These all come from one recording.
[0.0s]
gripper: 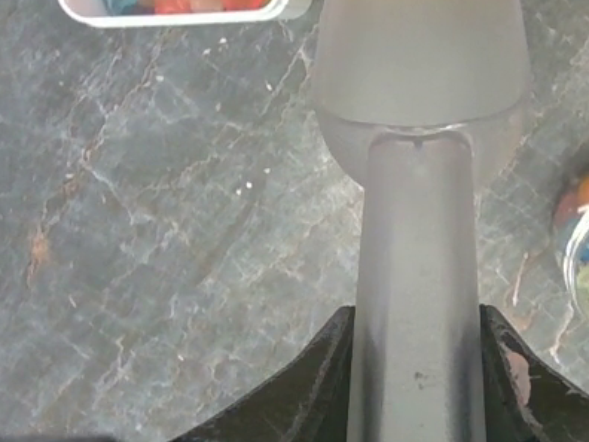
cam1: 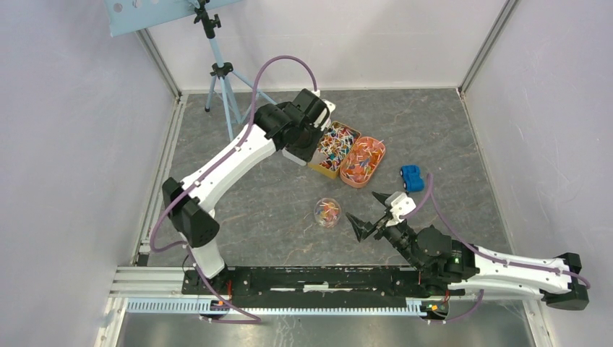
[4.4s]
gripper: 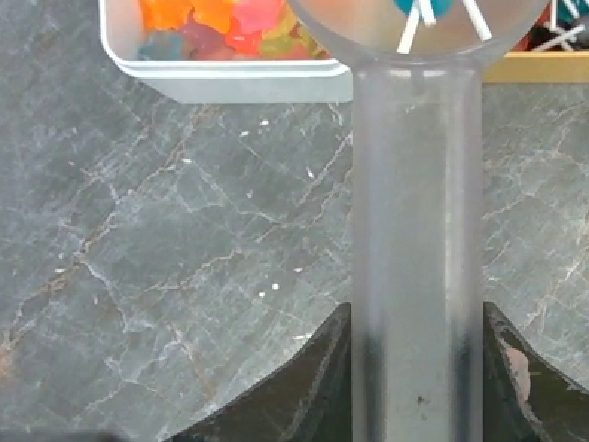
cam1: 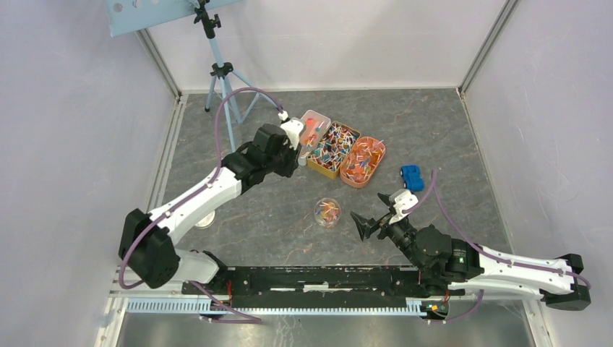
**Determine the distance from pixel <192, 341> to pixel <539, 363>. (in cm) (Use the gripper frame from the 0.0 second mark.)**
33.2 cm.

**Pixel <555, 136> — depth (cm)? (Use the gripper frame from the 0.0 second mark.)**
32.4 cm.

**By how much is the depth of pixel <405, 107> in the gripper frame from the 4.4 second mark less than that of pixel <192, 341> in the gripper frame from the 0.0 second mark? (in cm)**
29.8 cm.

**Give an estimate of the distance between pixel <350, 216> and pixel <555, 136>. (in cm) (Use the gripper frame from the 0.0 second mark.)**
12.1 cm.

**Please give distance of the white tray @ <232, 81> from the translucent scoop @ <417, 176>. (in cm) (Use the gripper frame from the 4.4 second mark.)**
16.9 cm.

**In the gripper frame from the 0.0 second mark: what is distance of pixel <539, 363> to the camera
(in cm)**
9.9 cm.

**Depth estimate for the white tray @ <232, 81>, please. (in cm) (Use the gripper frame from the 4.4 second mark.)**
26.9 cm.

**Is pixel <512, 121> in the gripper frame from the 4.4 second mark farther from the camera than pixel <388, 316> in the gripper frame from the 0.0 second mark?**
Yes.

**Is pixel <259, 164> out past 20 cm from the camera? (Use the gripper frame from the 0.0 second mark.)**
Yes.

